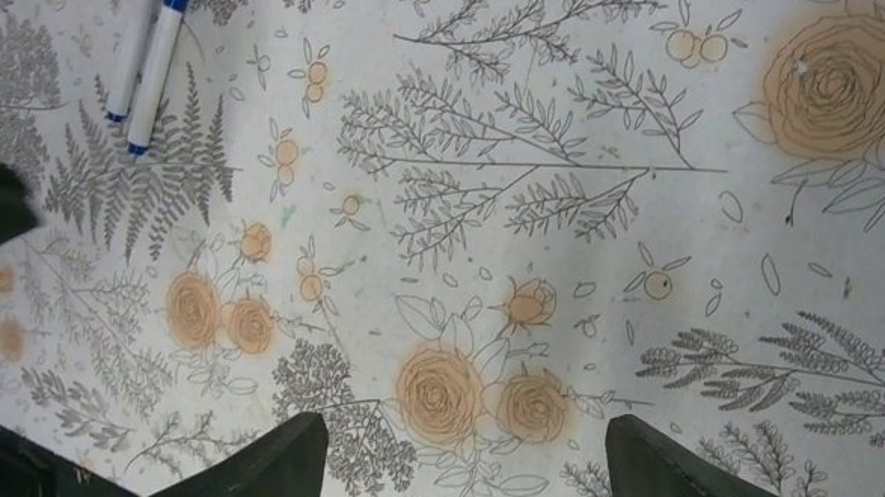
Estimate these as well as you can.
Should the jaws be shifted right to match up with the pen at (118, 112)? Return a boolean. False
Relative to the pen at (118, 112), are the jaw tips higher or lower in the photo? Lower
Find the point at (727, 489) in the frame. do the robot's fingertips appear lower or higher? Higher
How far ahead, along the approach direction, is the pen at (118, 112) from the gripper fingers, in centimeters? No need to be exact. ~22 centimeters
